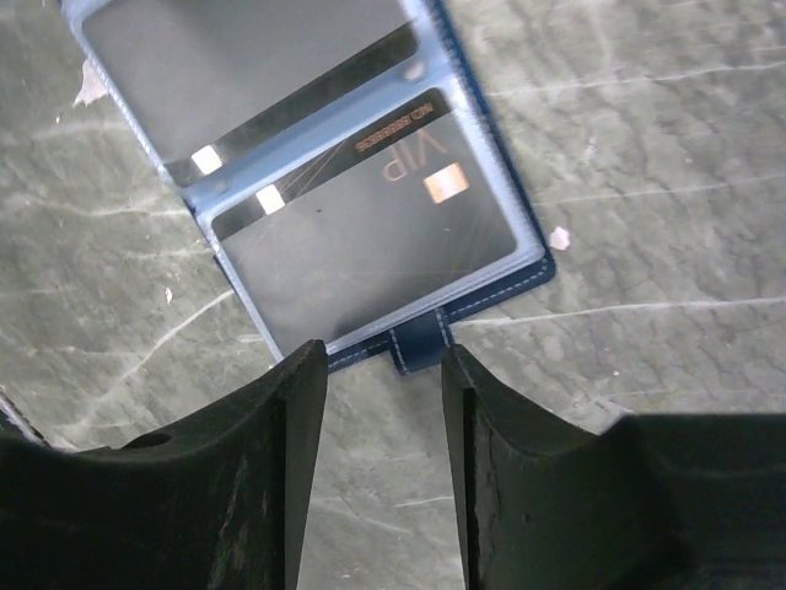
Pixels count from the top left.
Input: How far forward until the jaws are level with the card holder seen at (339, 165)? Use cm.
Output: 4.0
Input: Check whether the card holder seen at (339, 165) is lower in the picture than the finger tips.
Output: no
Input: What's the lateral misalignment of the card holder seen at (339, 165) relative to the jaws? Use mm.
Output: left by 16
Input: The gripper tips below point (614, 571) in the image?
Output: no
